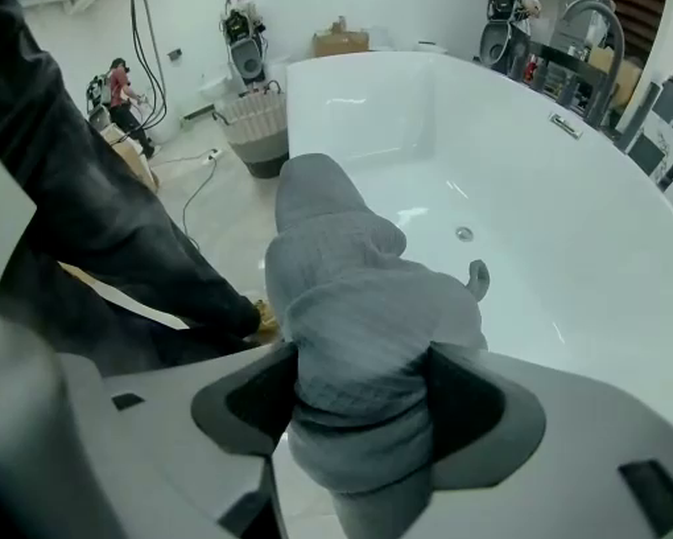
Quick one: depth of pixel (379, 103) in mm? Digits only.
678
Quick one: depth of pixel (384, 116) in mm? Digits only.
714
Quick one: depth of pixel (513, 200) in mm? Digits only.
481
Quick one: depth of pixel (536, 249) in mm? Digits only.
444
